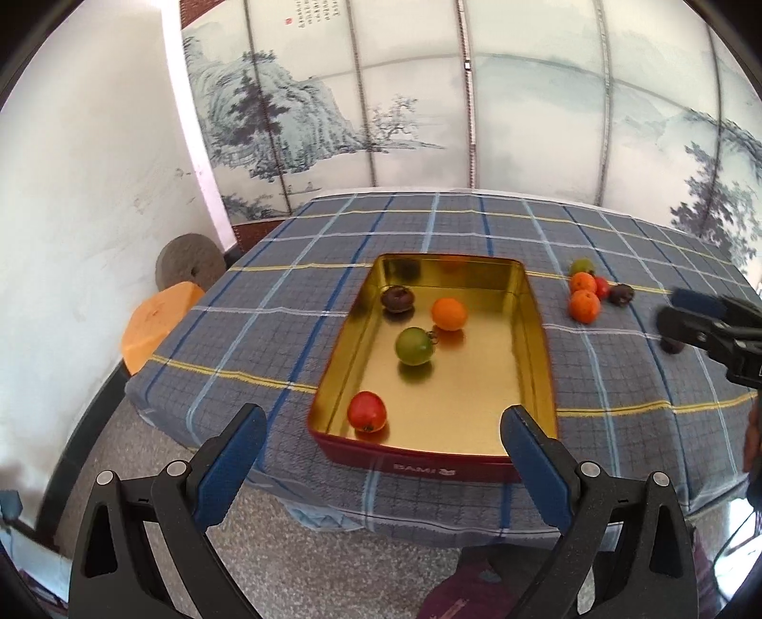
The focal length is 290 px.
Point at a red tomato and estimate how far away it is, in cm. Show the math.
Location: (365, 412)
Edge pixels: (361, 391), (371, 433)
Size in the image = sqrt((371 - 361)**2 + (433 - 391)**2) = 43 px
True size ~ 3.5 cm
Distance = focal length * true size / size in the image = 290 * 3.5 / 43 = 23.6 cm
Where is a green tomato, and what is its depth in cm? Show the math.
Location: (414, 345)
Edge pixels: (394, 346), (434, 346)
Size in the image = 434 - 394 = 40 px
True size ~ 3.6 cm
Distance = focal length * true size / size in the image = 290 * 3.6 / 40 = 26.1 cm
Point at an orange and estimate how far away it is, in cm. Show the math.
Location: (448, 314)
Edge pixels: (431, 314), (467, 314)
Size in the image = 467 - 431 = 36 px
True size ~ 3.7 cm
Distance = focal length * true size / size in the image = 290 * 3.7 / 36 = 29.8 cm
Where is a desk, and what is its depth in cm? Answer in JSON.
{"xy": [286, 305], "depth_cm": 37.5}
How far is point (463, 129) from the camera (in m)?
0.818
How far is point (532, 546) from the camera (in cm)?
15.5
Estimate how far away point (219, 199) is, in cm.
146.1
